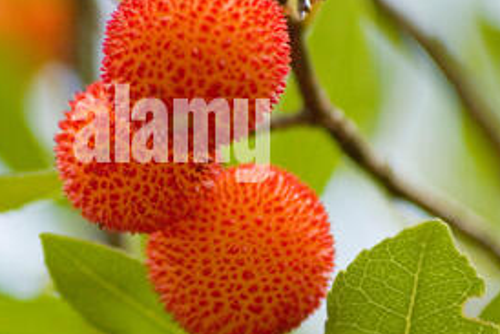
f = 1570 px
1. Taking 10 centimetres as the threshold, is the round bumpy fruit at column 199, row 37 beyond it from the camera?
Yes
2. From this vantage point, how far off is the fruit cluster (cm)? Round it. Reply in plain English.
18 centimetres, roughly.
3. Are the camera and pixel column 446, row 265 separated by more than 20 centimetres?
No
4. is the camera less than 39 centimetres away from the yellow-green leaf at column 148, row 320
Yes
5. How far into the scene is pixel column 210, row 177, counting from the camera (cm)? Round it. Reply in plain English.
18 centimetres from the camera.
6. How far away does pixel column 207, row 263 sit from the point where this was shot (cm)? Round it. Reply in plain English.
Pixel column 207, row 263 sits about 17 centimetres away.
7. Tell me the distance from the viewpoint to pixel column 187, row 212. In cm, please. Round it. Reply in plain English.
Pixel column 187, row 212 sits about 18 centimetres away.
